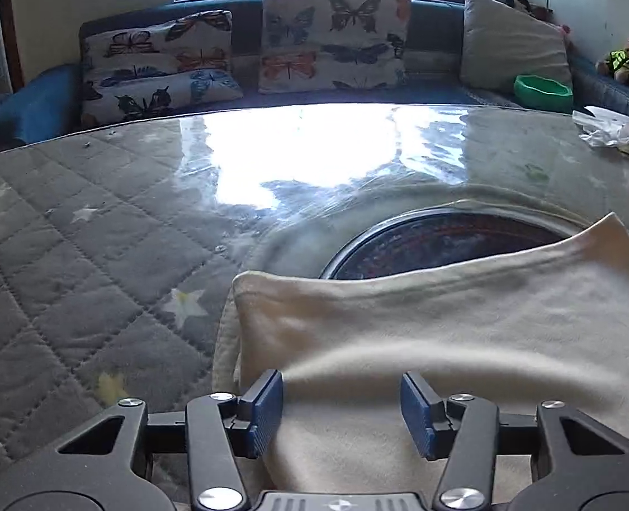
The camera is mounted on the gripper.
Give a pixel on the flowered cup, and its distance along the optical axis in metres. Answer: no flowered cup visible
Between point (61, 7) and point (232, 390), how far is it? Answer: 1.955 m
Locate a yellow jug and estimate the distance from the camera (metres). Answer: no yellow jug visible
Give the pixel coordinates of the cream garment. Answer: (479, 311)
